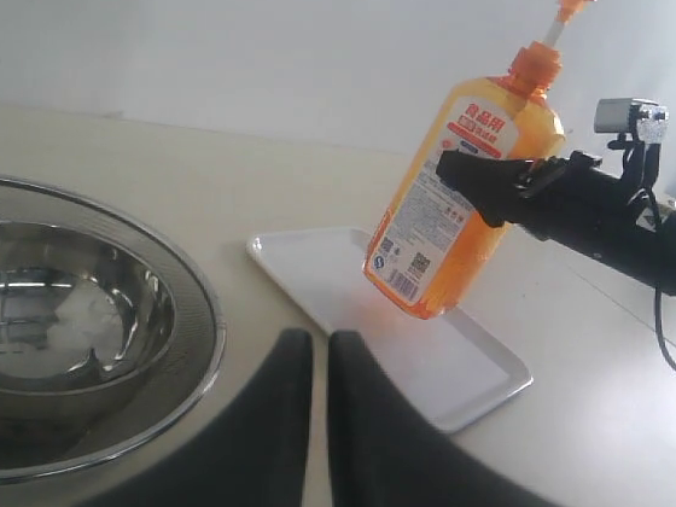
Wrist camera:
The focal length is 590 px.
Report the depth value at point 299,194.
About 71.6 cm.
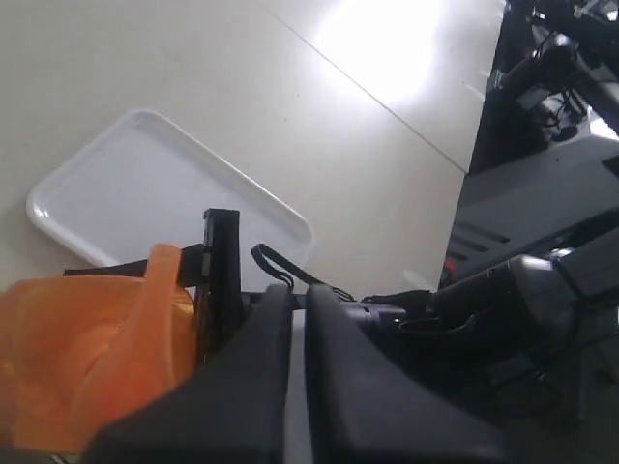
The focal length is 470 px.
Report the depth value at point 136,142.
About 52.3 cm.
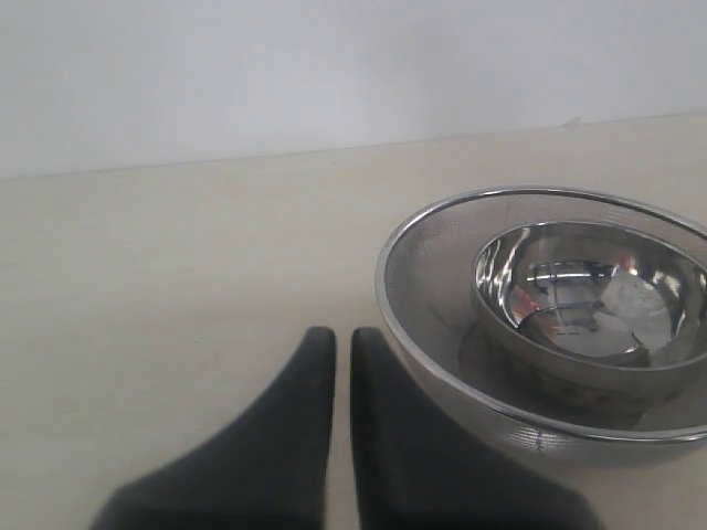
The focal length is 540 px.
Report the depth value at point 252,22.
About 57.0 cm.
